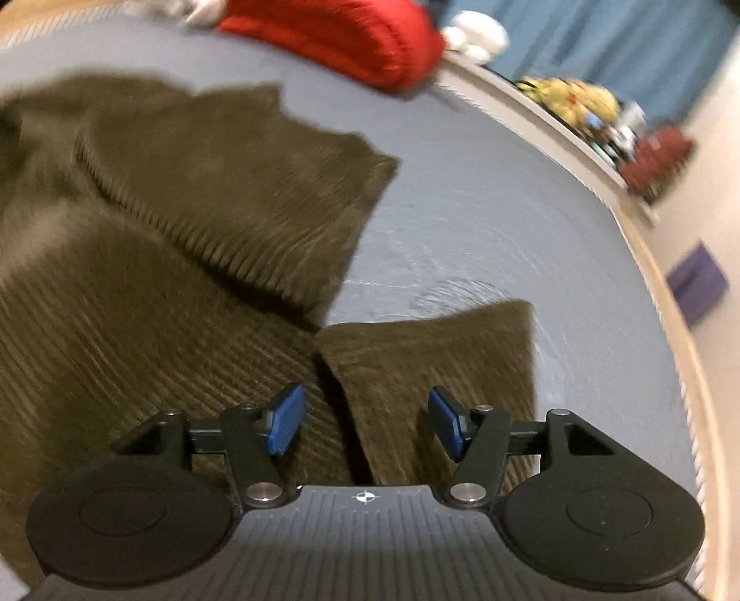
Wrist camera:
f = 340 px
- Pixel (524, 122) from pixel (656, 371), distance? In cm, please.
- approx. 97.6 cm
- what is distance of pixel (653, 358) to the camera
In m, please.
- approx. 0.452 m
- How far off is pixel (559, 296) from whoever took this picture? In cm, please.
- approx. 41.3 cm
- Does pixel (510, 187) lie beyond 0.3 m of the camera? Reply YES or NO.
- YES
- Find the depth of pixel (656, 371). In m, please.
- approx. 0.432 m
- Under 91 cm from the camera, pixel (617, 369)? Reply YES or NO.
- YES
